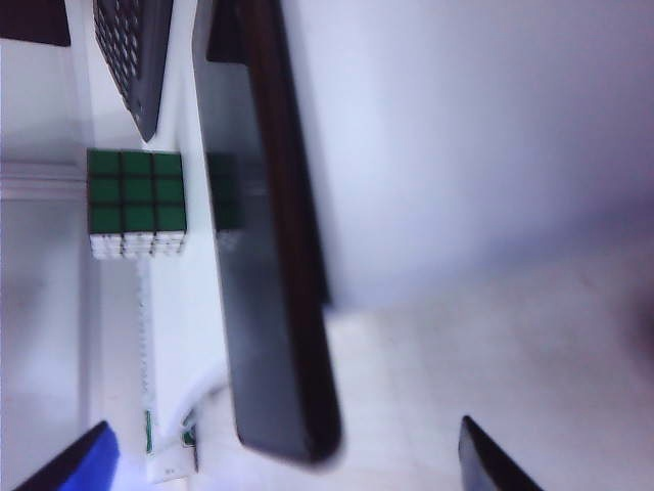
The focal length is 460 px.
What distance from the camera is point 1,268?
796 mm

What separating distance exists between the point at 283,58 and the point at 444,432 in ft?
0.422

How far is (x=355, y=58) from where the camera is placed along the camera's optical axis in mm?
98

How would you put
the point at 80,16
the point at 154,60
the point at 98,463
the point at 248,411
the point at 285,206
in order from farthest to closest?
1. the point at 80,16
2. the point at 154,60
3. the point at 248,411
4. the point at 285,206
5. the point at 98,463

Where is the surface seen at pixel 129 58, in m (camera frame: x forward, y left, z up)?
(0.421, 0.183, 0.167)

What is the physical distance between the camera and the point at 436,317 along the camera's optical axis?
0.523 feet

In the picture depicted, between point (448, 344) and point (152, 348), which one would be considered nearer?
point (448, 344)

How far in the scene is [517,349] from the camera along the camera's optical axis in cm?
12.9

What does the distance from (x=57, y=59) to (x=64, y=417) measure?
1.797ft

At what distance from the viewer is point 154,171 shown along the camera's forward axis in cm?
31.1

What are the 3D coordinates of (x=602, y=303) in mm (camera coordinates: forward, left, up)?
(106, -61, -13)

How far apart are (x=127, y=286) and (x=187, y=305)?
56.1 cm

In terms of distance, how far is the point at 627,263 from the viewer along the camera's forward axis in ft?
0.328

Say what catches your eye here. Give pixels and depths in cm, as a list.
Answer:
- phone [268, 235]: 10.9 cm
- cube [136, 203]: 29.9 cm

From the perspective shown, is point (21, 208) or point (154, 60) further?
point (21, 208)

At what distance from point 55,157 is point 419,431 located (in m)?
0.864

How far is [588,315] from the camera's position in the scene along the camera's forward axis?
4.30 inches

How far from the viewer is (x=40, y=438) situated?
0.732 m
